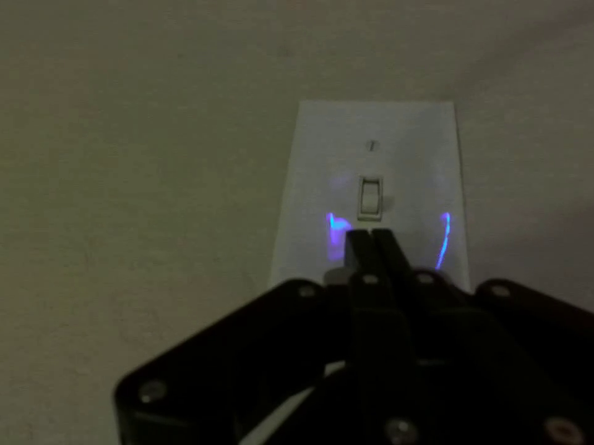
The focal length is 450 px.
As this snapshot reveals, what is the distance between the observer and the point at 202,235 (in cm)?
21.4

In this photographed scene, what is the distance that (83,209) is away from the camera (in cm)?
23.1

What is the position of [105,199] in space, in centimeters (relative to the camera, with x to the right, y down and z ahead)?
(-9.9, -1.2, 23.2)

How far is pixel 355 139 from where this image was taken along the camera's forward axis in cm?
23.3

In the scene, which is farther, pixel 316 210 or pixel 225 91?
pixel 225 91

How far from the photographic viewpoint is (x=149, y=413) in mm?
79

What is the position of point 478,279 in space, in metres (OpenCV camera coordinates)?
(0.075, 0.023, 0.188)

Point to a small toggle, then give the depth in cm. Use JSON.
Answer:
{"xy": [371, 197], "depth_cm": 21.4}

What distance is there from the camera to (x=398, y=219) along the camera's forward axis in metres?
0.21

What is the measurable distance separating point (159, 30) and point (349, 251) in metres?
0.23

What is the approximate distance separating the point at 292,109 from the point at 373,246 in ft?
0.41

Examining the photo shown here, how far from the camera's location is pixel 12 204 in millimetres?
238

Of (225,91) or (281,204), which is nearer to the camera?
(281,204)

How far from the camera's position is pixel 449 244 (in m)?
0.20

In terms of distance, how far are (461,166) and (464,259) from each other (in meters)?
0.05

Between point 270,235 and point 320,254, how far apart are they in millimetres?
26

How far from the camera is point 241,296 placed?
196 millimetres

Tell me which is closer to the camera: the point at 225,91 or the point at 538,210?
the point at 538,210
